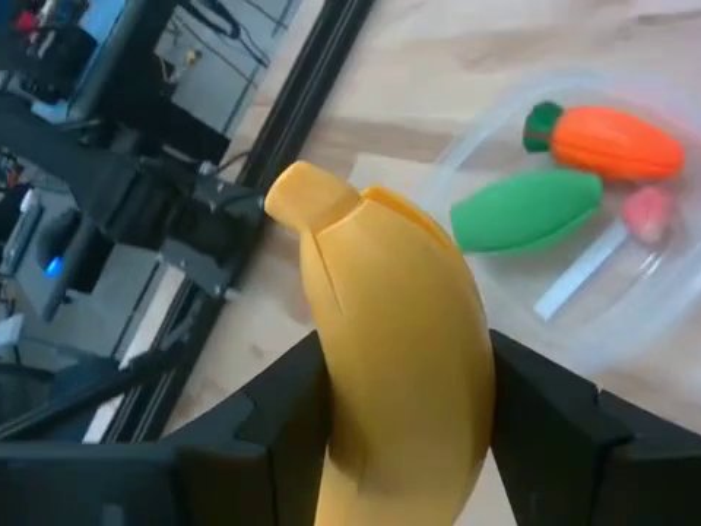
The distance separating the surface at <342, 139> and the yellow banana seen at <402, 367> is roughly 17.8 inches.
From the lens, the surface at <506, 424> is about 3.4 inches away.
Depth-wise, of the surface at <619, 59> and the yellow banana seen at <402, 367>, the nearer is the yellow banana seen at <402, 367>.
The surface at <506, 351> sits 3.6 inches from the camera.
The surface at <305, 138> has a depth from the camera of 21.8 inches.
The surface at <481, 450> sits 3.4 inches from the camera.
